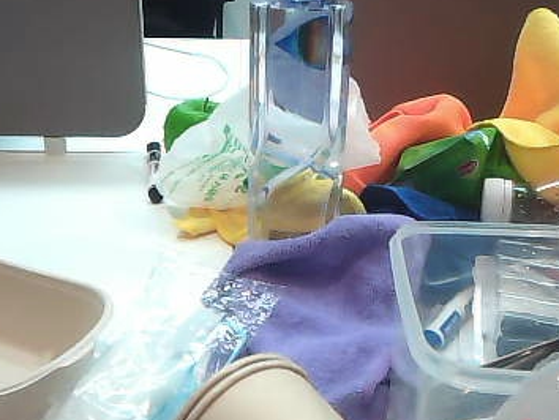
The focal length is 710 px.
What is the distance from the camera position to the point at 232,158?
1.882 feet

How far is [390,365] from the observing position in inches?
15.46

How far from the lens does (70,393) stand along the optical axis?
0.348 m

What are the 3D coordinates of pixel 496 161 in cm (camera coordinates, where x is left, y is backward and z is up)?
(-15.1, -50.4, 3.4)

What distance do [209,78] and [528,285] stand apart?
29.65 inches

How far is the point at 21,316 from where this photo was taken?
436mm

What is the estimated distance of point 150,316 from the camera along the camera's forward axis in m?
0.398

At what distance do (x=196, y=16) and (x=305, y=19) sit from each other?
276.5 centimetres

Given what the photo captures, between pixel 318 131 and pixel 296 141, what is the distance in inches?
0.59

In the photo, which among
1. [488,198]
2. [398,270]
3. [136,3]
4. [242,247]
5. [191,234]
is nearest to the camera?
[398,270]

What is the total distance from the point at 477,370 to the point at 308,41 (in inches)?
9.04

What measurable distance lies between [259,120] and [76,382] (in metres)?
0.192

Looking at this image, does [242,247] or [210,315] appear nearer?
[210,315]

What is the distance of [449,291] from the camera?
442 mm

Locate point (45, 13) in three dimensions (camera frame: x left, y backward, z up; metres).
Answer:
(0.235, -0.715, 0.197)

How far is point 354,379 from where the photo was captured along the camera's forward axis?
36.5cm

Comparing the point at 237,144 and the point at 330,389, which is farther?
the point at 237,144

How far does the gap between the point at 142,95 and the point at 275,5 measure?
14.51 inches

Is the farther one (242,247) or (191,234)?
(191,234)

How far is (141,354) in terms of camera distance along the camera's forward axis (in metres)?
0.370

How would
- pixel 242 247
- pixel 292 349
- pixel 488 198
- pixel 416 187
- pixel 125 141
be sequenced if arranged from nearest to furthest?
pixel 292 349
pixel 242 247
pixel 488 198
pixel 416 187
pixel 125 141

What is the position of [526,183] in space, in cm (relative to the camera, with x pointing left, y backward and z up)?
(-17.2, -50.3, 1.8)

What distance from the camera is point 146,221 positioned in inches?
24.34
